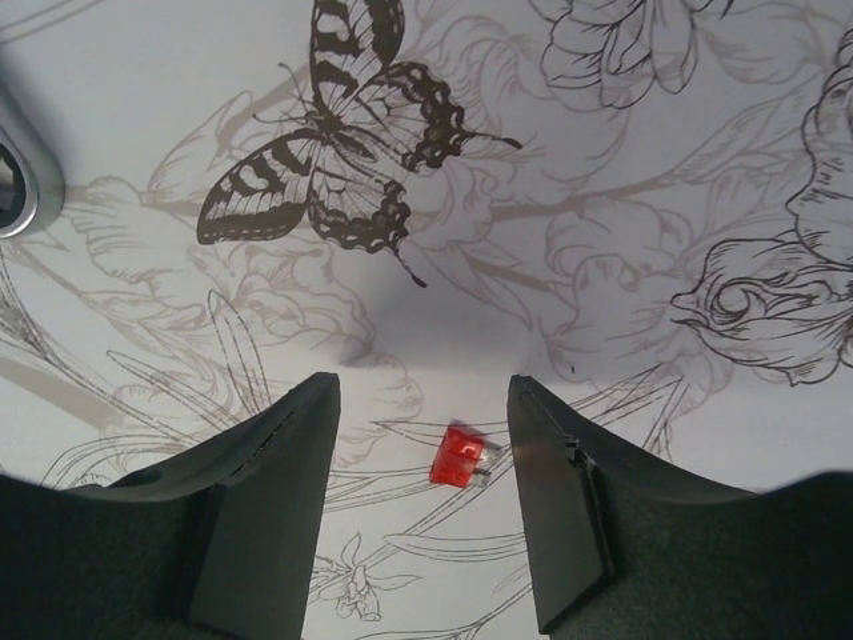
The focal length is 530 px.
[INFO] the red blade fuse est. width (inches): 0.6
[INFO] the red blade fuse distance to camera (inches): 6.5
